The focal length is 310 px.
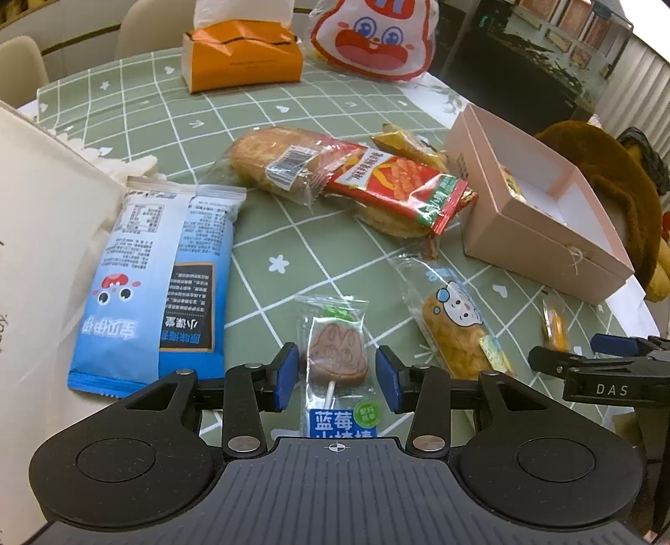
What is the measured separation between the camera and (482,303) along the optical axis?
0.224 m

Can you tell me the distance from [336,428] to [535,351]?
6.53 inches

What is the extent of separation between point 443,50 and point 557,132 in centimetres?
176.4

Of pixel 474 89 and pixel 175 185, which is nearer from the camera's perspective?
pixel 175 185

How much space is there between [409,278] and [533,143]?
0.308 meters

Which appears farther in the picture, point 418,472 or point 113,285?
point 113,285

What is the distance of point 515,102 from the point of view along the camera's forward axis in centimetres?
157.9

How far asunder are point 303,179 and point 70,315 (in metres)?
0.166

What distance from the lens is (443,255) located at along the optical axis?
0.796 feet

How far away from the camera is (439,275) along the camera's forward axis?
182 millimetres

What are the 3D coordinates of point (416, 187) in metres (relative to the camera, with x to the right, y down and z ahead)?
(0.061, -0.067, 0.223)

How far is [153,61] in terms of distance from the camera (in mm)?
318

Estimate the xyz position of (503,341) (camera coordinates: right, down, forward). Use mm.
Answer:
(126, 48, 209)

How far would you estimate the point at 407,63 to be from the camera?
425mm

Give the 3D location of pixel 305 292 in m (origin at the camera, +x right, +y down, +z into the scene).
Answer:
(-0.019, 0.009, 0.195)

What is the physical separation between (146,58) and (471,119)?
45.0 centimetres

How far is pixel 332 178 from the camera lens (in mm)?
227

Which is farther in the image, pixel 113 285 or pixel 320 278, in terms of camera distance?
pixel 320 278

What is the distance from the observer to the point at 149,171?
20.9 cm

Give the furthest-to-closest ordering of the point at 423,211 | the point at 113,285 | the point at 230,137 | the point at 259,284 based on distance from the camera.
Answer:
1. the point at 230,137
2. the point at 423,211
3. the point at 259,284
4. the point at 113,285

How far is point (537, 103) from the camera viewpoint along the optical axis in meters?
1.444

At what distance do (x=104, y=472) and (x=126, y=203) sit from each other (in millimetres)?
189

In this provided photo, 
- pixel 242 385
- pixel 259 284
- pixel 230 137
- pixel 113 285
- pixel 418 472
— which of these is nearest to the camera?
pixel 418 472
